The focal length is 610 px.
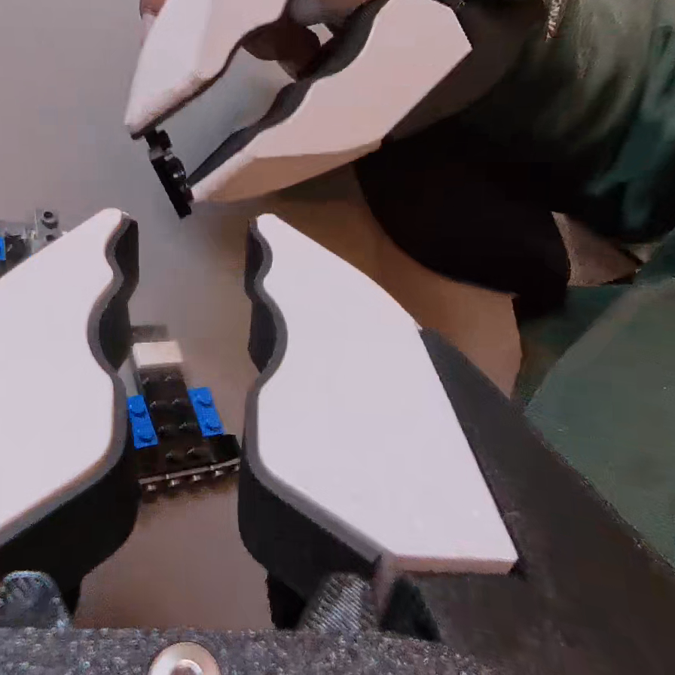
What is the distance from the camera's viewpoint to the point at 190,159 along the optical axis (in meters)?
0.242

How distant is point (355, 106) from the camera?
0.158m

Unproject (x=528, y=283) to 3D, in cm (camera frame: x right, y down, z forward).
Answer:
(10.4, -3.6, 38.8)

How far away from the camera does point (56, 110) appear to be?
200mm

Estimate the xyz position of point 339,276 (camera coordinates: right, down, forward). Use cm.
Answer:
(-0.1, -1.1, 10.7)

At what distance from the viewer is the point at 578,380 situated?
304 mm

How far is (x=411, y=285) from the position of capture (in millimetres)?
319

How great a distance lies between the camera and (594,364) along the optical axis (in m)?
0.305

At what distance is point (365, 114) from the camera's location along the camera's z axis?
0.160 m

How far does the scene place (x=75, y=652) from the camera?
0.165ft

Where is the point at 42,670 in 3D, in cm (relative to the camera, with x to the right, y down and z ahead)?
(-2.4, 2.7, 4.9)

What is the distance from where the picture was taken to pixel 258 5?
0.136 m
